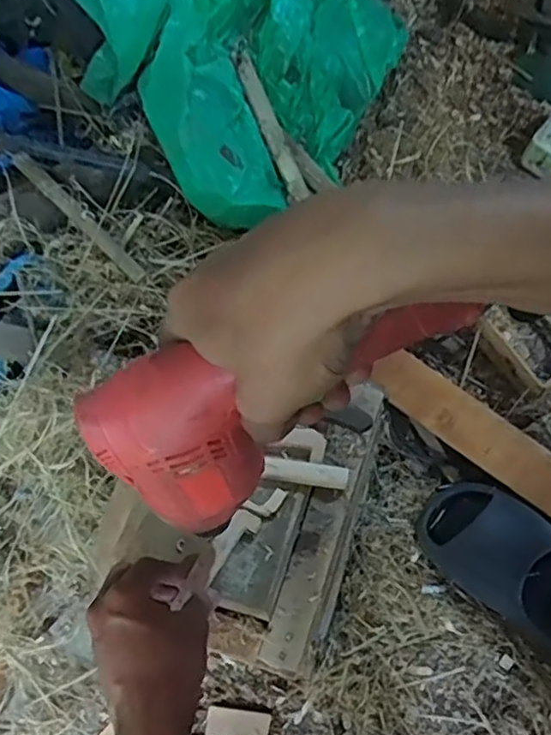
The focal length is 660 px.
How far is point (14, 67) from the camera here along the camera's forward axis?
2.759 ft

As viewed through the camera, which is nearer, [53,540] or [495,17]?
[53,540]

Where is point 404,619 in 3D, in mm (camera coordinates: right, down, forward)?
(133, 259, 638)

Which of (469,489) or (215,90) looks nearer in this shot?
(469,489)

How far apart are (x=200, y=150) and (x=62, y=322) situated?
0.237 m

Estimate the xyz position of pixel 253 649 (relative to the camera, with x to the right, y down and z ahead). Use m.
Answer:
(-0.018, 0.222, 0.489)

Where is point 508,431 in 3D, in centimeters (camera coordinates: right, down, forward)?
(24.6, 7.0, 68.6)

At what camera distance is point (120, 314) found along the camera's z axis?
73.9 centimetres

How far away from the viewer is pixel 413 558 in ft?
2.176

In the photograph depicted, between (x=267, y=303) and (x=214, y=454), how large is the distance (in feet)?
0.311

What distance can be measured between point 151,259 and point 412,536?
42.7 centimetres

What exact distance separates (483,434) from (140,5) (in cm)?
57.5

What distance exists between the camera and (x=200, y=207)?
78.7 centimetres

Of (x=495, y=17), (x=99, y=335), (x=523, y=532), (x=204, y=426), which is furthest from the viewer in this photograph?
(x=495, y=17)

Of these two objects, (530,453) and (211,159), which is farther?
(211,159)

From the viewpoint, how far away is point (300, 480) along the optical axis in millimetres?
495

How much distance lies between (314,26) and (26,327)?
0.466 m

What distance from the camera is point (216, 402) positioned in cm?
27.3

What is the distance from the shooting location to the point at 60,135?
0.841m

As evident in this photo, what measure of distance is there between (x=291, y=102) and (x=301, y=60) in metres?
0.042

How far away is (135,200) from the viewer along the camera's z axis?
85.6 cm

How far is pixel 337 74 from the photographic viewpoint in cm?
83.5

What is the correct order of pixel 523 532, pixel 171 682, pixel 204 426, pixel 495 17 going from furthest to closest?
1. pixel 495 17
2. pixel 523 532
3. pixel 171 682
4. pixel 204 426
